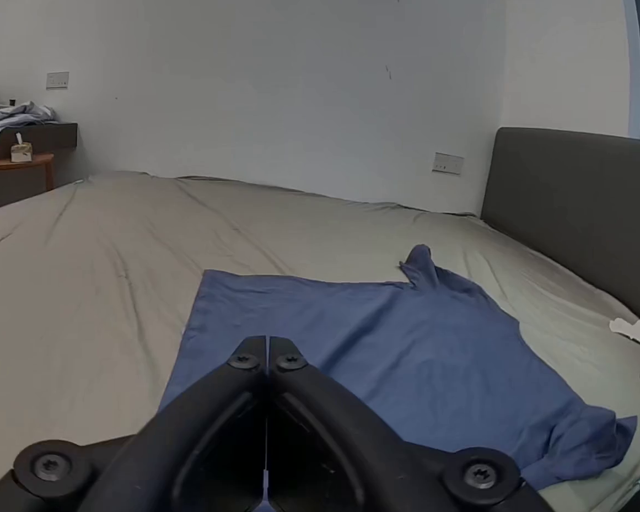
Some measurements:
[request] How far does point (59, 153) lie from the point of view of this shot?
Options: 2.3 m | 1.3 m | 0.7 m
[reply] 1.3 m
[request] How far does point (329, 167) lie from the point of view of this shot?
Options: 1.5 m | 1.0 m
[reply] 1.5 m
[request] How far does point (323, 252) lie from the point of view of this shot?
Options: 0.8 m | 0.4 m
[reply] 0.8 m
[request] How far does point (107, 61) lie from the point of view of this shot?
Options: 3.9 m | 2.1 m | 1.1 m
[reply] 1.1 m
[request] How far does point (366, 255) lie from the point of view of this shot?
Options: 0.5 m | 0.9 m
[reply] 0.9 m
[request] How far does point (456, 175) lie from the point of view of this shot?
Options: 0.8 m | 1.6 m
[reply] 1.6 m
